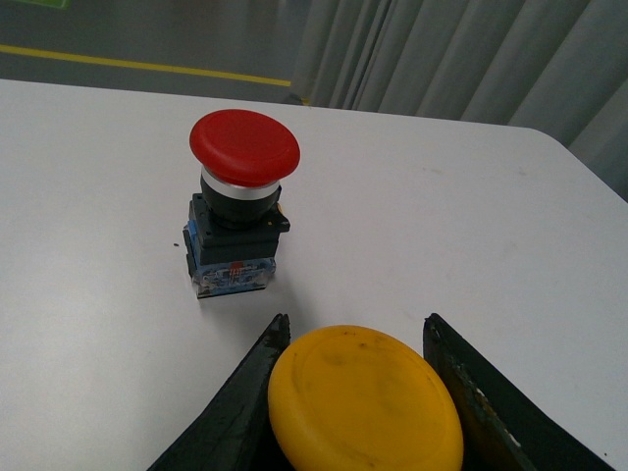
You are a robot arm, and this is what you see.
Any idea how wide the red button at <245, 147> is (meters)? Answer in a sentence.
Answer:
A grasp on the red button at <245, 147> requires a jaw opening of about 0.035 meters.
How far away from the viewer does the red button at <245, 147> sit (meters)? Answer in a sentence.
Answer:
The red button at <245, 147> has a depth from the camera of 0.126 meters.
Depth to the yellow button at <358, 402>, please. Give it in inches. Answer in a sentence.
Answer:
The yellow button at <358, 402> is at a depth of 2.7 inches.
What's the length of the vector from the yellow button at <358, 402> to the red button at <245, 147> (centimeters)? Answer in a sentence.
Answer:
The red button at <245, 147> lies at a distance from the yellow button at <358, 402> of about 8.7 centimeters.
